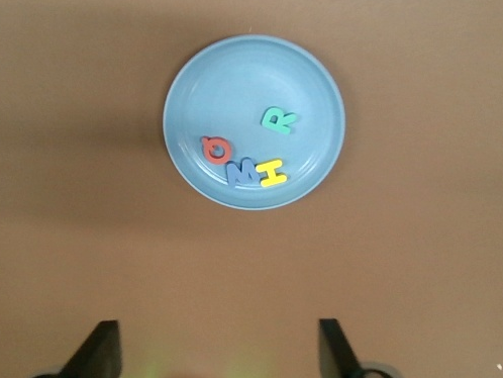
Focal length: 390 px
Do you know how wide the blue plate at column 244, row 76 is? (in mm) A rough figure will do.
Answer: 196
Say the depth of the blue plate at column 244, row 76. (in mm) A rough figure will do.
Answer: 424
